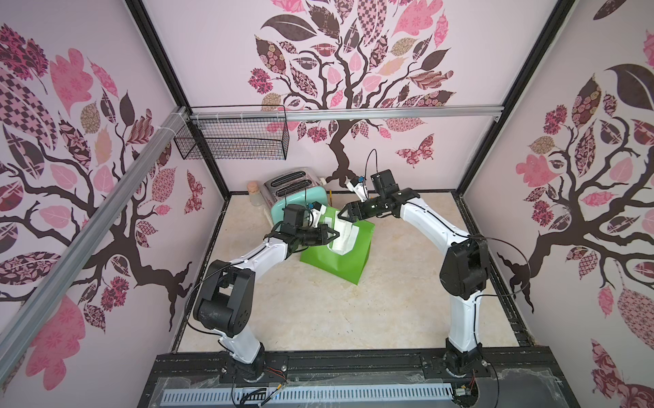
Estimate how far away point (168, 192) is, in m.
0.84
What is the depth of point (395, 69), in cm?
84.2
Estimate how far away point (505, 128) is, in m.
0.97
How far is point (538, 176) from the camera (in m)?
0.81
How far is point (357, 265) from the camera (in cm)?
86.9
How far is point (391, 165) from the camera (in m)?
1.17
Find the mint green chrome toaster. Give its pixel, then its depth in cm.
(302, 186), 100.4 cm
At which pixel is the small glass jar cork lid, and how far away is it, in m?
(254, 187), 1.105 m
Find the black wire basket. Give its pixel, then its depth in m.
(197, 139), 0.978 m
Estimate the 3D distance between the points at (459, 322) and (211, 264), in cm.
59.1
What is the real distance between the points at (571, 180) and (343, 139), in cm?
76.1
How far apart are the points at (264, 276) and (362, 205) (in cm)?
39.0
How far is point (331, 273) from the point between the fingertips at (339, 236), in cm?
14.2
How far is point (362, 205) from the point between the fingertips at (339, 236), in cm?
14.7
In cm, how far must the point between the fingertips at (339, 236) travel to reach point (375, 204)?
18.3
